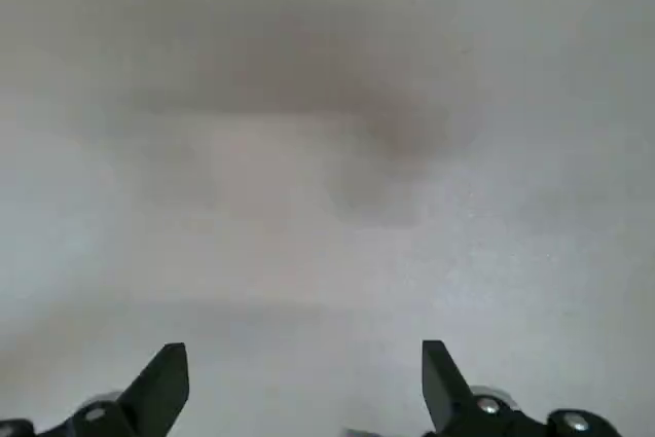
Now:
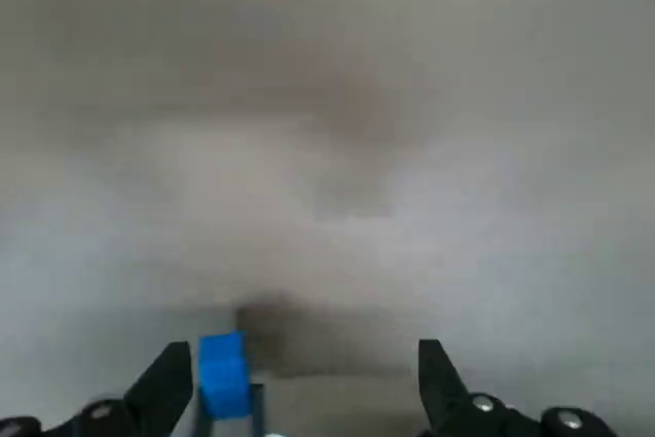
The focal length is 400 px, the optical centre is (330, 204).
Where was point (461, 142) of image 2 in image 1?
[593, 330]
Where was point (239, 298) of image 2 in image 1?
[372, 428]
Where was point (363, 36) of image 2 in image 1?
[517, 245]
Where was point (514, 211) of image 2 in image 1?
[639, 390]
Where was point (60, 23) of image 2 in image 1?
[269, 218]
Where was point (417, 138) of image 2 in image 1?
[553, 323]
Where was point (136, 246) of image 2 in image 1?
[293, 378]
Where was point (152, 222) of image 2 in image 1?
[310, 362]
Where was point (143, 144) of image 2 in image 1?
[315, 305]
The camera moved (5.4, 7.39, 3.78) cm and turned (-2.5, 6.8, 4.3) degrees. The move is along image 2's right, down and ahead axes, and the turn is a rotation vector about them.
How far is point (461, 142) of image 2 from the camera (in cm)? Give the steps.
Same point in image 1: (593, 330)
Lens distortion: small
Without the rotation = (593, 330) rotated by (2.5, -6.8, -4.3) degrees = (534, 287)
Disparity in y = 287 - 142 = 145 px
Pixels from centre = 287 - 204 = 83 px
Depth = (focal length × move down - pixels from centre × move ahead) / disparity = (400 × 7.39 - 83 × 3.78) / 145 = (2956 - 313.74) / 145 = 2642.26 / 145 = 18.2 cm
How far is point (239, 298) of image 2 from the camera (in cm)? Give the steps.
Same point in image 1: (372, 428)
Lens distortion: small
Without the rotation = (372, 428) rotated by (2.5, -6.8, -4.3) degrees = (340, 402)
Disparity in y = 402 - 298 = 104 px
Pixels from centre = 402 - 204 = 198 px
Depth = (focal length × move down - pixels from centre × move ahead) / disparity = (400 × 7.39 - 198 × 3.78) / 104 = (2956 - 748.44) / 104 = 2207.56 / 104 = 21.2 cm
